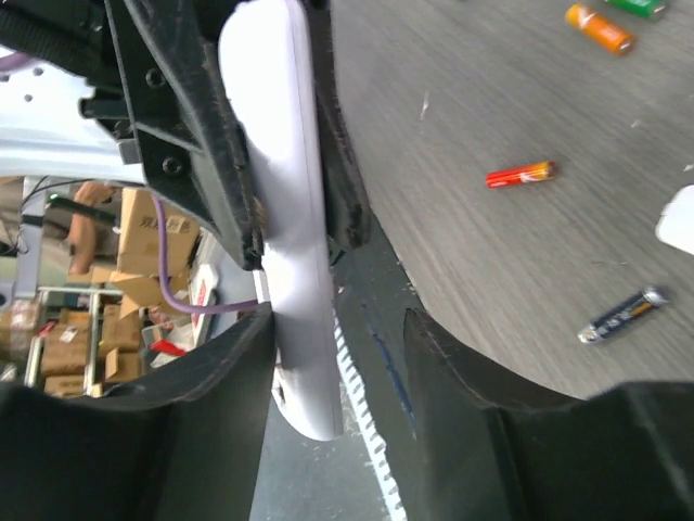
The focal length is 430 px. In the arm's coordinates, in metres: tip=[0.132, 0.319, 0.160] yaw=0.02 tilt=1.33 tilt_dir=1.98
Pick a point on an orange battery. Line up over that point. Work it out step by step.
Orange battery: pixel (581, 16)
Going straight down, the gripper lands at: (570, 330)
Offset right in the image: about 0.037 m
Offset up in the image: about 0.162 m
Image right, in the arm's axes = (cos(yaw), sin(yaw)) = (cos(0.02), sin(0.02)) = (1.000, 0.020)
Image up, in the arm's axes = (-sin(yaw), cos(yaw)) = (-0.020, 1.000)
Move = offset right * image right + offset up * image up = 0.037 * (1.000, 0.020) + 0.162 * (-0.020, 1.000) = (0.034, 0.163) m
New position = tip + move = (0.132, 0.319) + (0.034, 0.163) = (0.166, 0.482) m
Length of the move = sqrt(0.034^2 + 0.163^2) = 0.167 m
Lined up before moving (within 0.02 m)? 0.167 >= 0.02, so no
